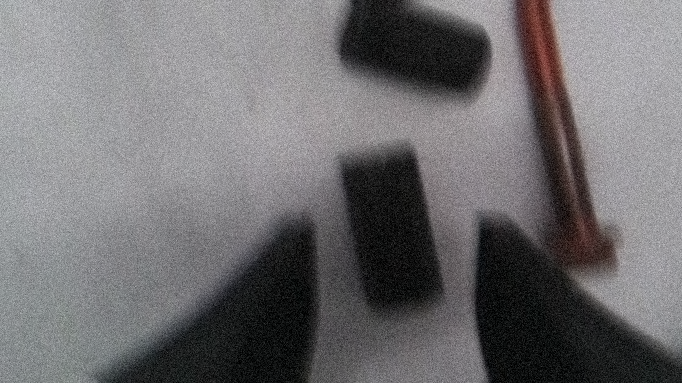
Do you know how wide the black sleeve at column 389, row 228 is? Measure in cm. Probably around 1.7 cm.
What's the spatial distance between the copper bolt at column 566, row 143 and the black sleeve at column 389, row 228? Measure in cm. Straight line: 5.2 cm.
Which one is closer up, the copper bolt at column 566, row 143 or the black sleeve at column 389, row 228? The black sleeve is in front.
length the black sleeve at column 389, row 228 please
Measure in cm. It's about 3.3 cm long.
